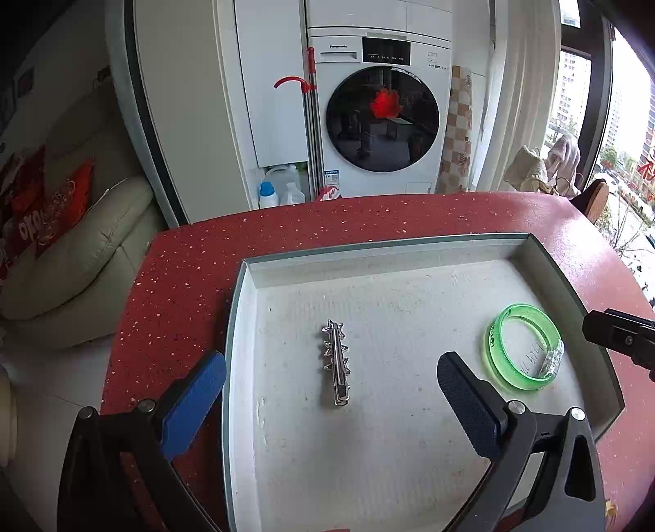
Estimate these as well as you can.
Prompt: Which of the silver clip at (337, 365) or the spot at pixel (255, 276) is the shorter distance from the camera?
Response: silver clip at (337, 365)

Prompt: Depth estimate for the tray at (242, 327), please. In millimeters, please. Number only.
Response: 168

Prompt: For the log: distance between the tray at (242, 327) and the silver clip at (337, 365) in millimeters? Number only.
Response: 71

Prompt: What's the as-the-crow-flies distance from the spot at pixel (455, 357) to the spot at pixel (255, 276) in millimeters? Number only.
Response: 165

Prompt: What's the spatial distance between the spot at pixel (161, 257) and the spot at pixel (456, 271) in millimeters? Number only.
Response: 338

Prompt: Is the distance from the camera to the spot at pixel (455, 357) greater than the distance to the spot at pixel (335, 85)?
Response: no

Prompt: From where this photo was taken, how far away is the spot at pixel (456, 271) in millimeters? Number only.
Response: 220

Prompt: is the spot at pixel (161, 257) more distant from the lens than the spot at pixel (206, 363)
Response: yes

